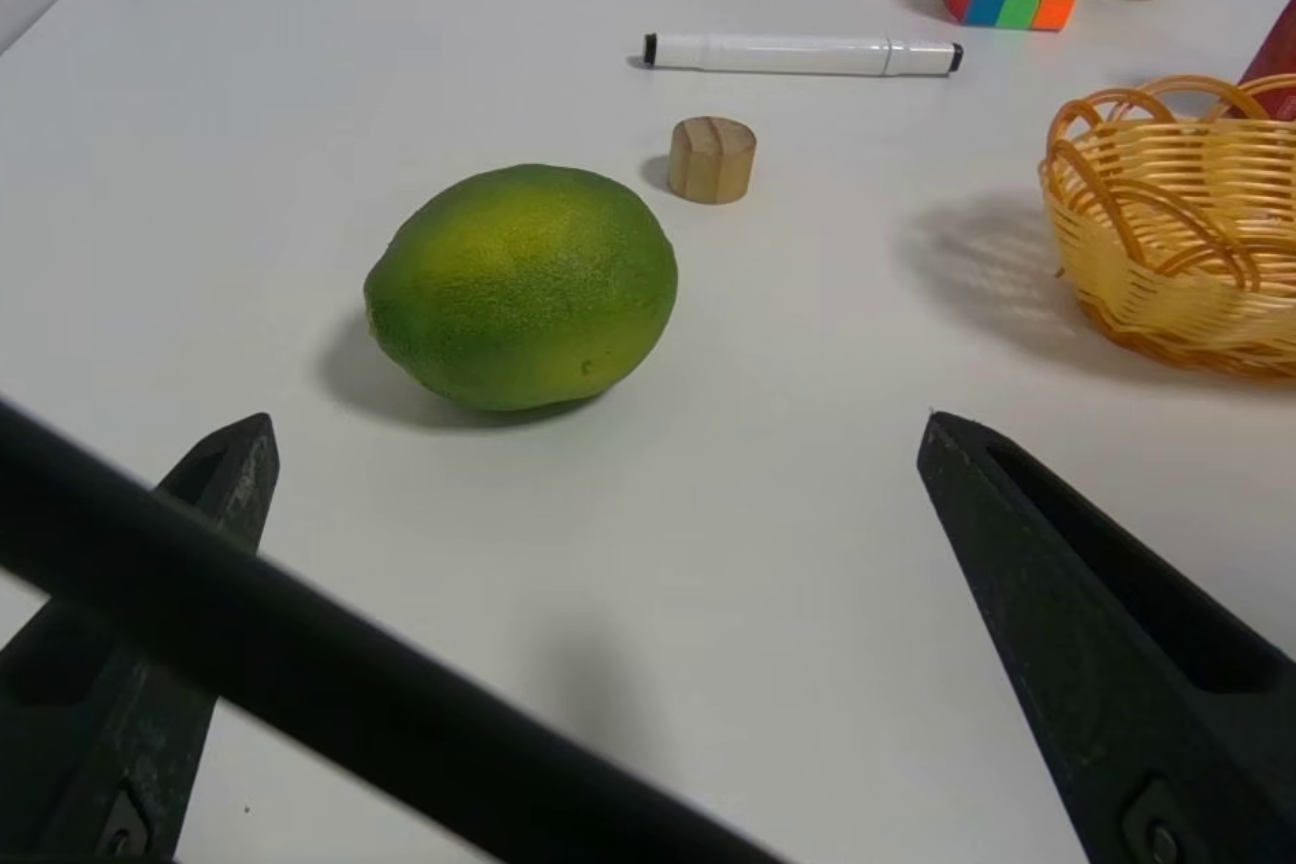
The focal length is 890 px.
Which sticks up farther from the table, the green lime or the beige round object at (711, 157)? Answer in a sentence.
The green lime is taller.
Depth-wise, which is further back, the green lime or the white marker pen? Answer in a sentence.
The white marker pen is more distant.
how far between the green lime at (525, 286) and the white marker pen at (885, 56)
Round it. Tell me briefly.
About 12 inches.
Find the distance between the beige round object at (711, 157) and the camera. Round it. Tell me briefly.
13 inches.
